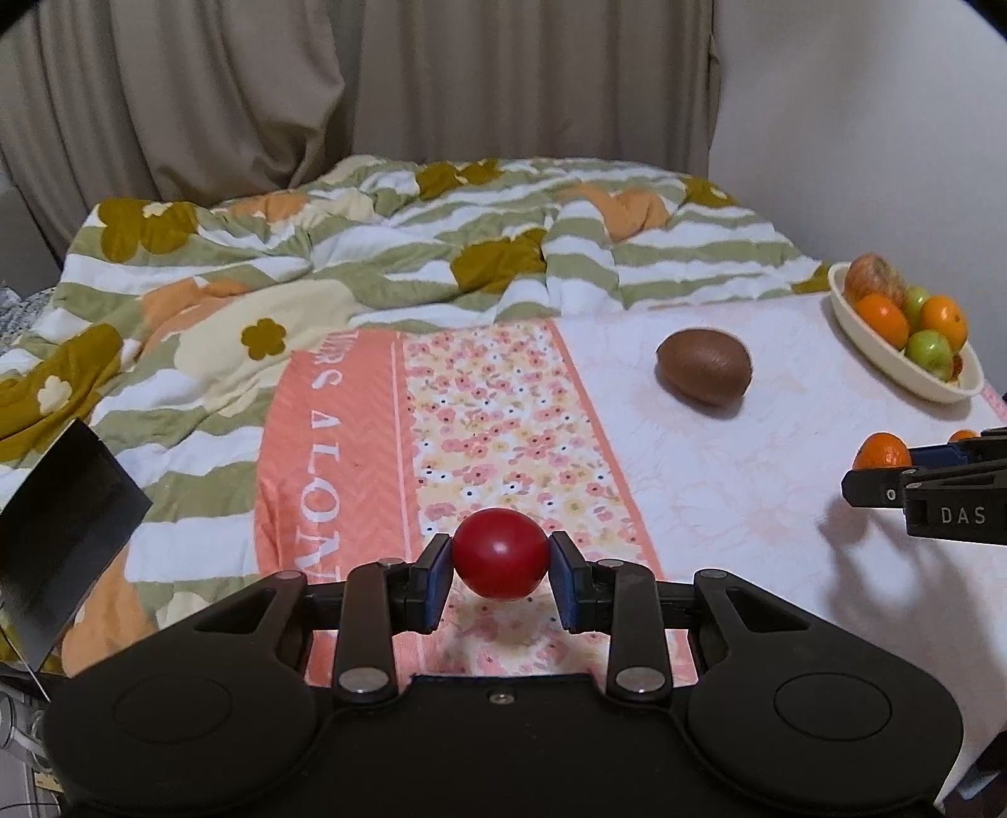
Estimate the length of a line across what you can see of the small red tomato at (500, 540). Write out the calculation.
Real span ≈ 2.9 cm
Edge pixels: (500, 508), (500, 599)
Span in the image = 599 - 508 = 91 px
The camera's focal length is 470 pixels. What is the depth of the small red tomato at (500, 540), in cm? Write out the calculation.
Distance from the camera = focal length · real span / span in the image = 470 · 2.9 / 91 = 15.0 cm
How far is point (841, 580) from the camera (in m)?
0.197
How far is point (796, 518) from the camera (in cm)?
22.4
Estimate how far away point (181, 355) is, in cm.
54.7
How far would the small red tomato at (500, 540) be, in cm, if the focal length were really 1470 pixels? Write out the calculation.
Distance from the camera = focal length · real span / span in the image = 1470 · 2.9 / 91 = 46.8 cm
